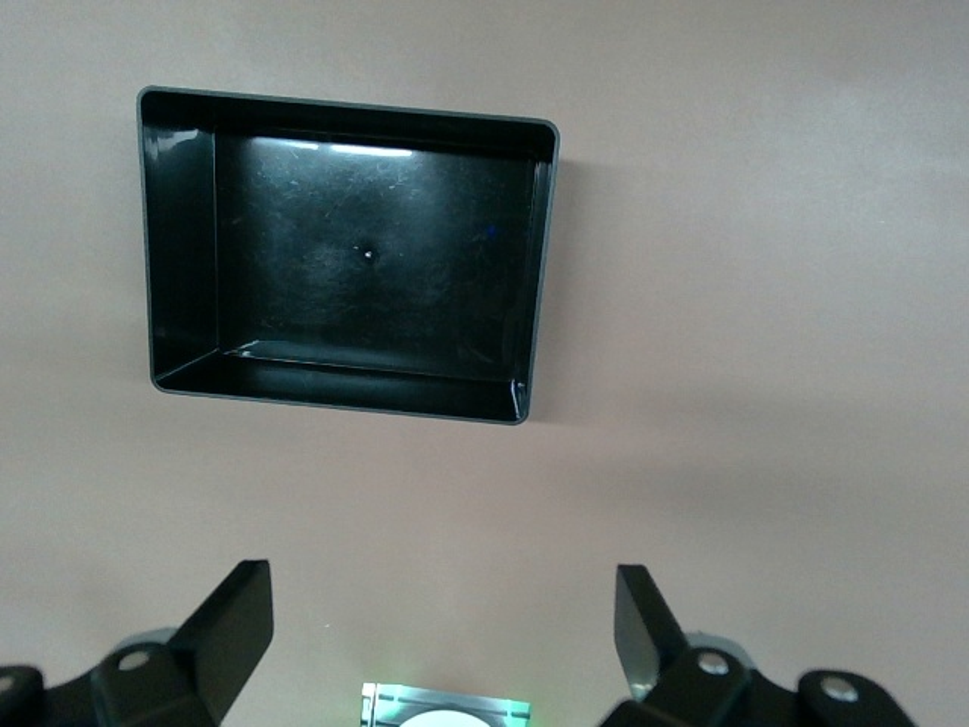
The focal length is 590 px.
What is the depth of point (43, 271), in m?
0.567
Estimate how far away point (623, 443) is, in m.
0.597
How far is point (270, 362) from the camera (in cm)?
57.6
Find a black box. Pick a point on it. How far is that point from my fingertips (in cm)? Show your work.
Where the fingertips would meet: pixel (449, 579), depth ≈ 16.4 cm
Black box: pixel (182, 244), depth ≈ 51.0 cm
Forward = object depth − fingertip depth = 51.0 − 16.4 = 34.6 cm
Right of the fingertips ≈ -25.7 cm
Down from the fingertips ≈ -16.6 cm
Distance = √(forward² + right² + down²) = √(34.6² + (-25.7)² + (-16.6)²) = 46.2 cm
